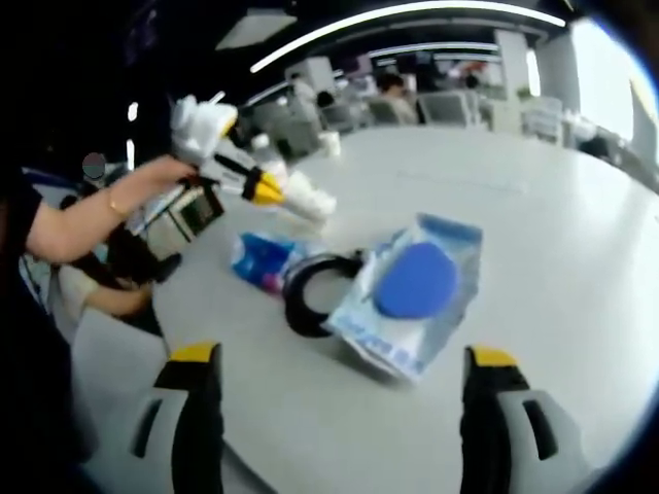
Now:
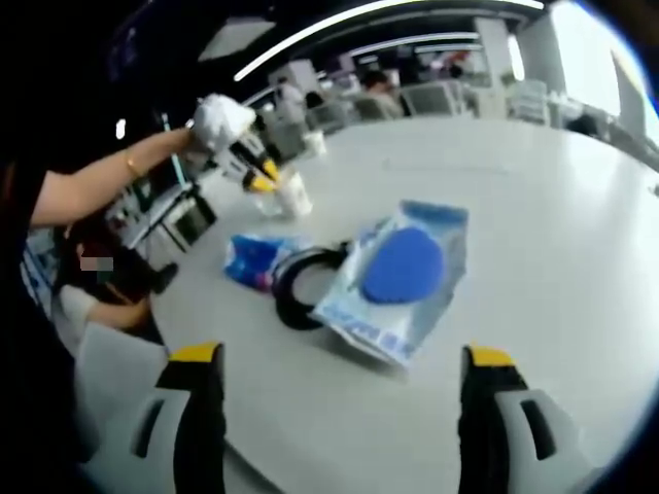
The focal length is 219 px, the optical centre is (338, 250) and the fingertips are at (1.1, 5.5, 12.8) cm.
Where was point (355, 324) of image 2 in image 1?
[368, 338]
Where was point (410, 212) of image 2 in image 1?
[426, 226]
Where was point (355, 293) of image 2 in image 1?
[369, 306]
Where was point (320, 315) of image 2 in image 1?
[334, 326]
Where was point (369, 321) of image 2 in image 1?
[381, 335]
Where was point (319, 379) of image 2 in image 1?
[327, 389]
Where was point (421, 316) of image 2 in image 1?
[433, 333]
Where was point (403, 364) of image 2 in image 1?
[413, 380]
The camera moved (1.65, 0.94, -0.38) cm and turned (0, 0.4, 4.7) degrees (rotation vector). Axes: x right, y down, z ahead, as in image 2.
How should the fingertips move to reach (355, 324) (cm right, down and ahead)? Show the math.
Match in image 1: (368, 338)
Lens distortion: too large to triangulate
Depth by eye ≈ 18.1 cm
Right of the camera ≈ 1.4 cm
Down from the camera ≈ 6.4 cm
Offset = (right, down, depth) − fingertips = (1.4, 6.4, 18.1) − (1.1, 5.5, 12.8) = (0.3, 0.9, 5.3) cm
Between the fingers? no
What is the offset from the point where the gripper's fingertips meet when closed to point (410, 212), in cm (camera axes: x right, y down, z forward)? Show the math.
Match in image 1: (426, 226)
Lens distortion: too large to triangulate
Depth by eye ≈ 28.8 cm
Right of the camera ≈ 9.9 cm
Down from the camera ≈ -5.3 cm
Offset = (right, down, depth) − fingertips = (9.9, -5.3, 28.8) − (1.1, 5.5, 12.8) = (8.8, -10.8, 16.0) cm
Between the fingers? no
